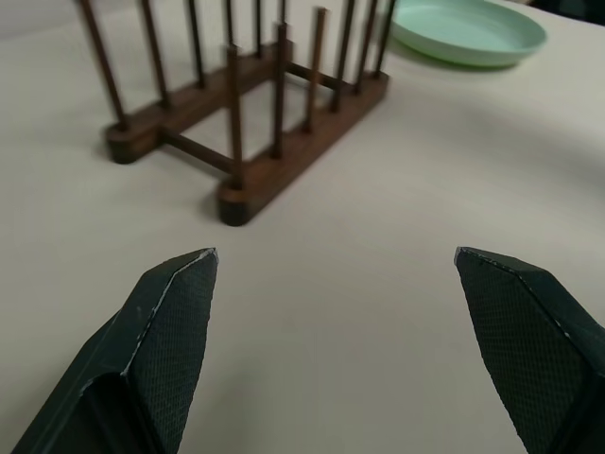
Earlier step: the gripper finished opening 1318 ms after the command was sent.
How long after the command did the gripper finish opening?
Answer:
1318 ms
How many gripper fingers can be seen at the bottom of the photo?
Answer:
Two gripper fingers
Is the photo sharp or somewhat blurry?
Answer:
The photo is somewhat blurry, especially in the background.
distance camera the surface at (483, 21)
Answer:
46.9 cm
Tell me the distance from the viewpoint to the surface at (261, 228).
Answer:
20.8 cm
How far is the green plate at (468, 29) from where the picture was taken?
Answer:
44.8 cm
From the camera's point of view, which is nearer: the surface at (210, 217) or the surface at (207, 254)?
Answer:
the surface at (207, 254)
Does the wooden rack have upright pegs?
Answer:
Yes, the rack has several upright pegs.
